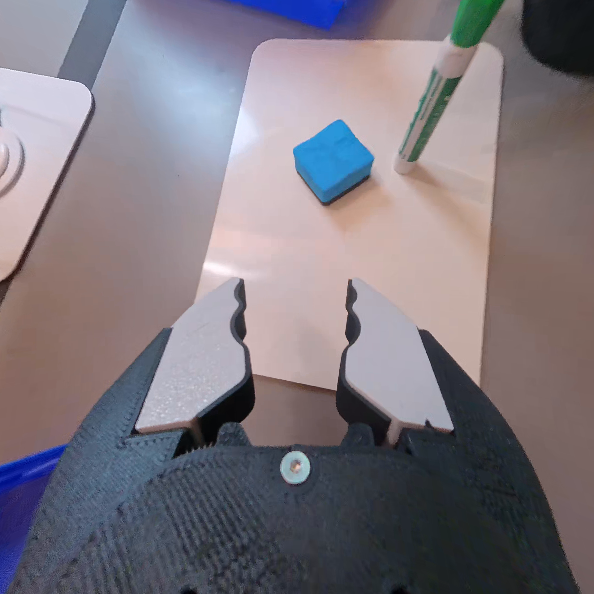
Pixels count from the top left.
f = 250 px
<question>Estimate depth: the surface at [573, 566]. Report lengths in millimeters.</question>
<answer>161 millimeters</answer>
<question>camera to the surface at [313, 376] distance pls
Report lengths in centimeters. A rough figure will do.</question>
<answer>20 centimeters</answer>
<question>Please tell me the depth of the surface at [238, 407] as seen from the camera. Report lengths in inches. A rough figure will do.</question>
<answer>3 inches</answer>
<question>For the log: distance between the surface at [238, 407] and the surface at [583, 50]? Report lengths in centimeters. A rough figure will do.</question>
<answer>37 centimeters</answer>
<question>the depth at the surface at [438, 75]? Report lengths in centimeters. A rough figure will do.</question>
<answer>14 centimeters</answer>
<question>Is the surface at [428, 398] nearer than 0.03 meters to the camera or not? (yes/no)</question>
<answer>No</answer>
